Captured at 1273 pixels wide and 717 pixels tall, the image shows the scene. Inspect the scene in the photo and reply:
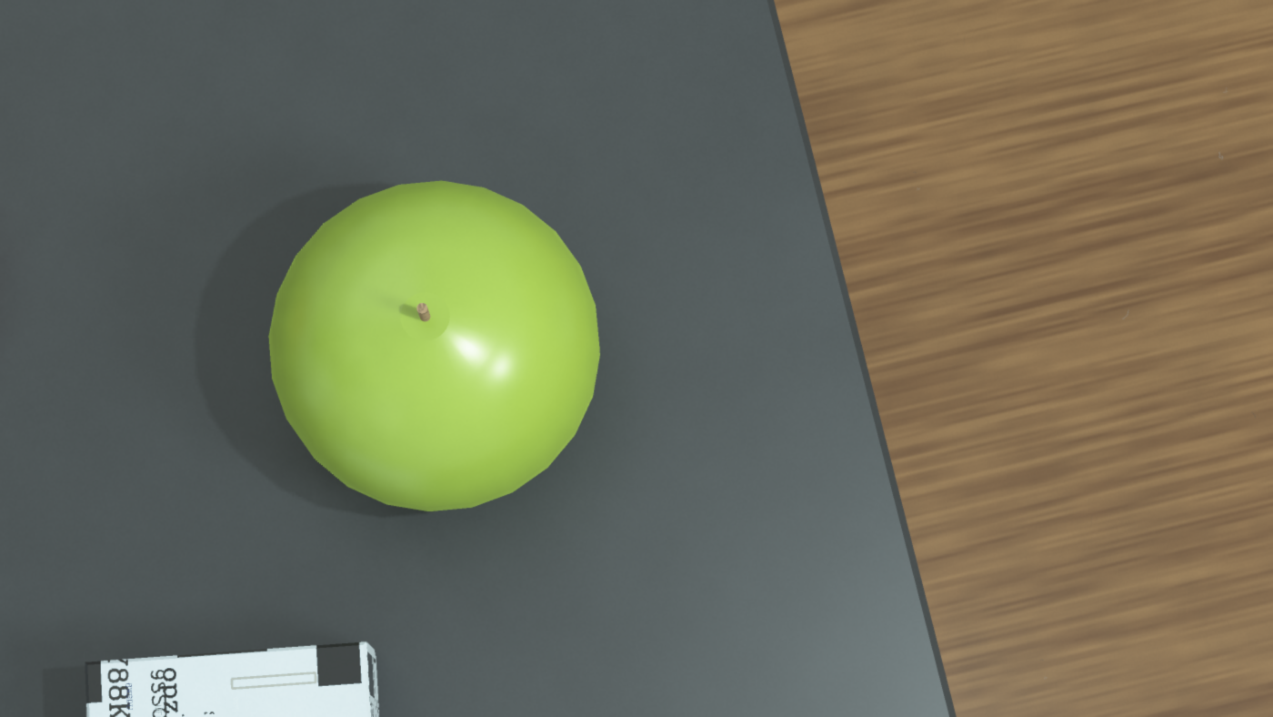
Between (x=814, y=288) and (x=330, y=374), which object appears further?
(x=814, y=288)

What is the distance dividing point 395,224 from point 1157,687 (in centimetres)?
95.0

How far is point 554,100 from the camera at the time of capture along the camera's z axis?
81.0cm

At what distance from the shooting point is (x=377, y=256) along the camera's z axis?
2.396 ft

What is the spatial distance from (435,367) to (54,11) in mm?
169

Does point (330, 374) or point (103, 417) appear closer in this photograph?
point (330, 374)

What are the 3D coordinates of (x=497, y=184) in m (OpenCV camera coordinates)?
(-0.036, -0.045, 0.806)

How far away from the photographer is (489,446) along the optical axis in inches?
28.82

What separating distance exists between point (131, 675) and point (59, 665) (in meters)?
0.036

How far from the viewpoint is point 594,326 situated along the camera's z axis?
753 mm

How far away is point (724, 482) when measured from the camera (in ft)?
2.600

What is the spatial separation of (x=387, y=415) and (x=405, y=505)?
0.119 feet

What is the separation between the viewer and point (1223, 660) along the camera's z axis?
1.606 meters

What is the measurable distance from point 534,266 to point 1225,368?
95.8 centimetres

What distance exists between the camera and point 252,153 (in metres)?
0.808

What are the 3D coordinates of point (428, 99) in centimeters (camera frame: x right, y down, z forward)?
(-5.4, -6.8, 81.1)

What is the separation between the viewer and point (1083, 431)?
1628 millimetres

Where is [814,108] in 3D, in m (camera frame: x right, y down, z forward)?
(0.095, -0.134, 1.659)

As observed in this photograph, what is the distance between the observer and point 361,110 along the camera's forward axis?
2.657ft

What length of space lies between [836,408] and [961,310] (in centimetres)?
85.3
